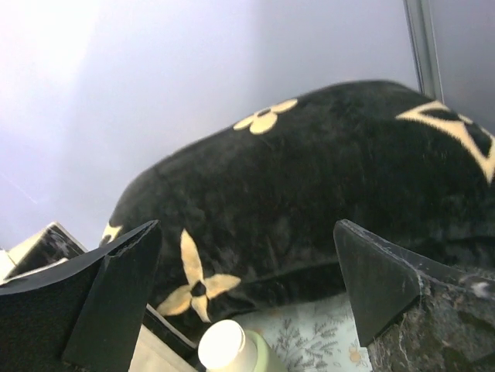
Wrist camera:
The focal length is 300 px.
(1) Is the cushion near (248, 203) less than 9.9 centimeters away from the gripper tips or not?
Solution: nope
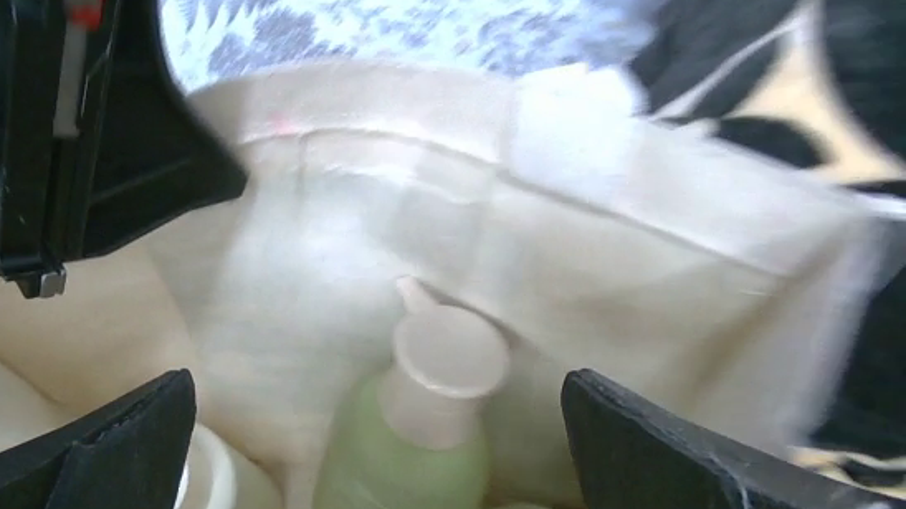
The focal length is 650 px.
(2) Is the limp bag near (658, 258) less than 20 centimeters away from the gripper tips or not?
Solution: yep
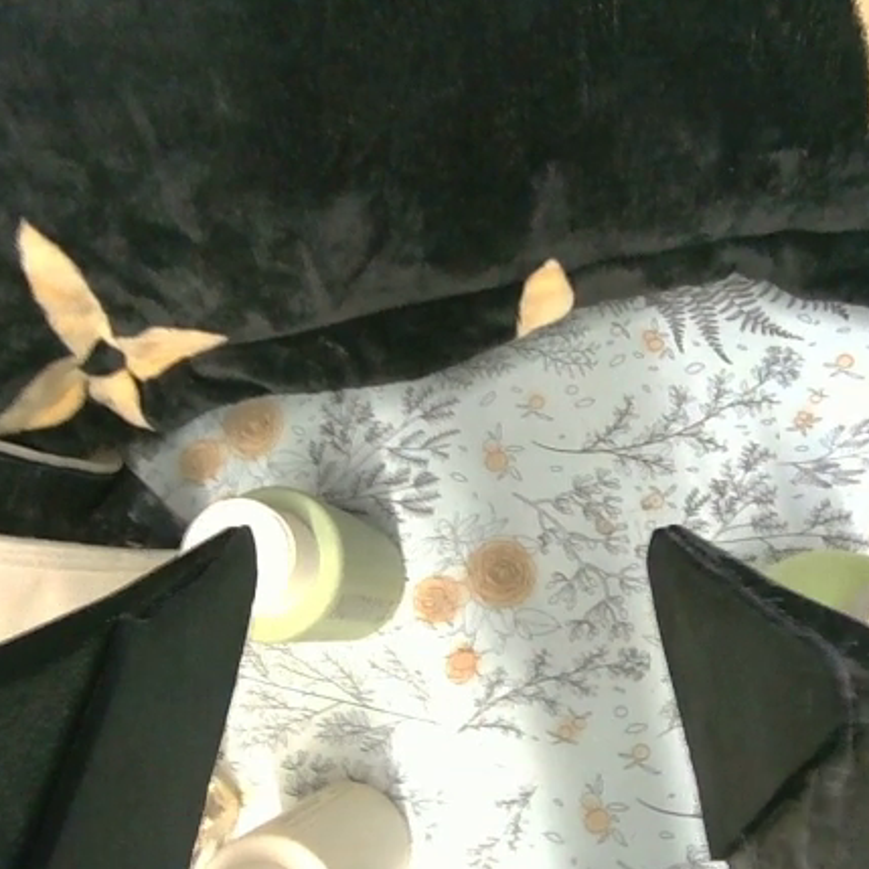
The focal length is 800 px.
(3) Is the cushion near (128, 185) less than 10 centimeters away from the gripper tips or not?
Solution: nope
